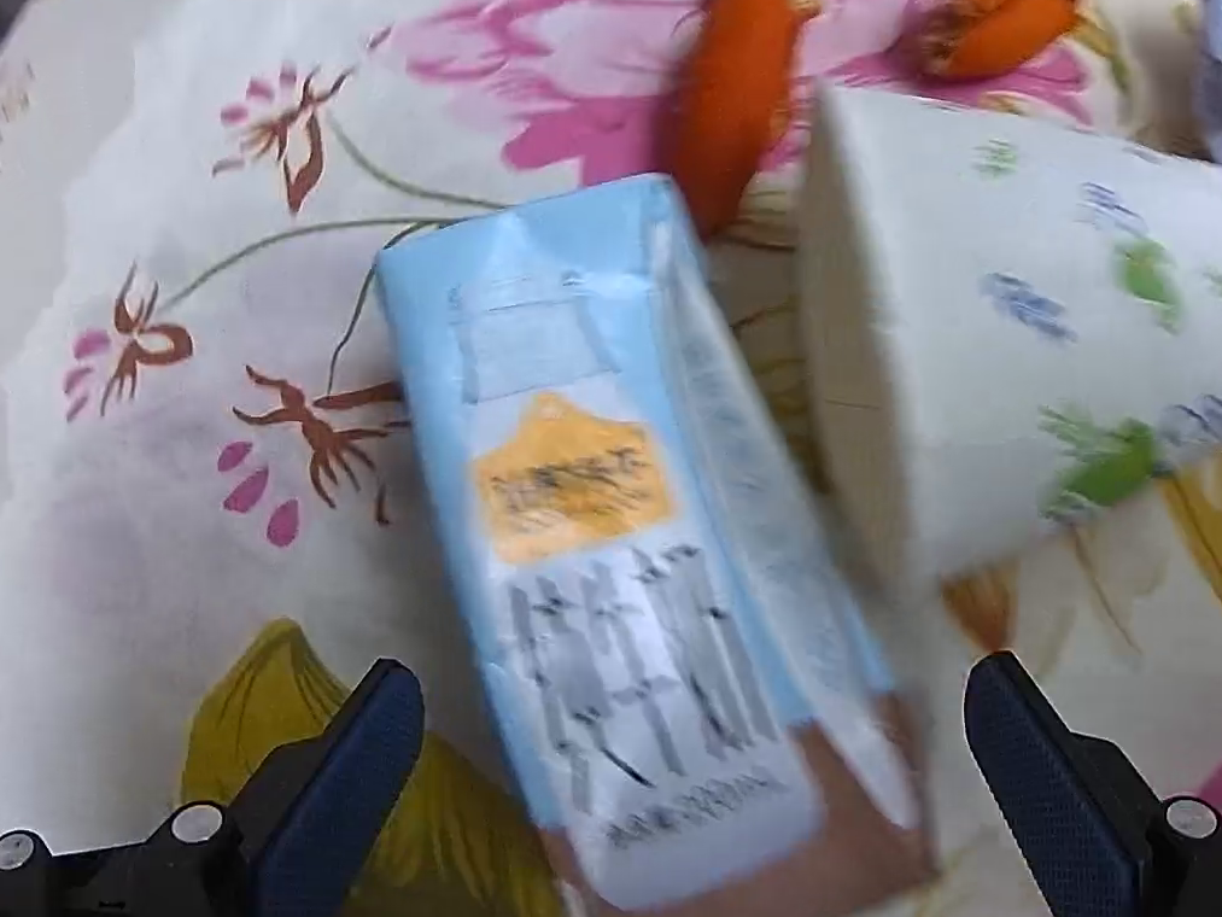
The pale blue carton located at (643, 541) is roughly 0.052 m across.
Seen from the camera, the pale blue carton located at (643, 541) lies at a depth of 0.103 m.
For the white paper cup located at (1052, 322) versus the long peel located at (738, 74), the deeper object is the long peel.
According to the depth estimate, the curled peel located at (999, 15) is 0.139 m from the camera.
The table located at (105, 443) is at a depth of 0.135 m.
